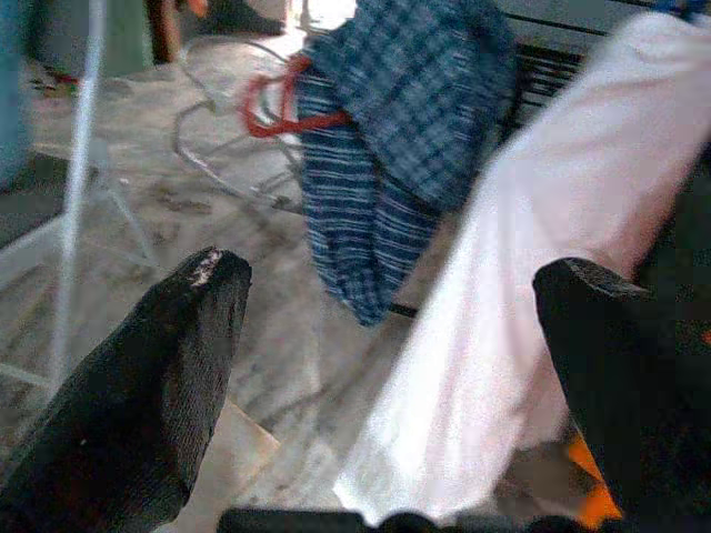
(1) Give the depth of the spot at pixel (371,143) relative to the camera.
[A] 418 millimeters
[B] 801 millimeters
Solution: [A] 418 millimeters
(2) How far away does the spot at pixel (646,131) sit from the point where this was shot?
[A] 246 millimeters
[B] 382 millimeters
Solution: [B] 382 millimeters
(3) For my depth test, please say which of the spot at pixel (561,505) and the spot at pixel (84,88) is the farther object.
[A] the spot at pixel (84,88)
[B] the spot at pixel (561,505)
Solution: [B] the spot at pixel (561,505)
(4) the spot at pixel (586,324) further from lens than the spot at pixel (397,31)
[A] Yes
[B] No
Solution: [B] No
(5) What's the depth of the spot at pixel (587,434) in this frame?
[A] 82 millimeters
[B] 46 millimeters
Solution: [A] 82 millimeters
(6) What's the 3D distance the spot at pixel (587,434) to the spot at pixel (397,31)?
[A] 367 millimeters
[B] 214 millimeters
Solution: [A] 367 millimeters
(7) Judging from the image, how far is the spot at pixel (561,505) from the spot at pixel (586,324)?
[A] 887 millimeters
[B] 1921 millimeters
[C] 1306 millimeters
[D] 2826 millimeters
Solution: [A] 887 millimeters
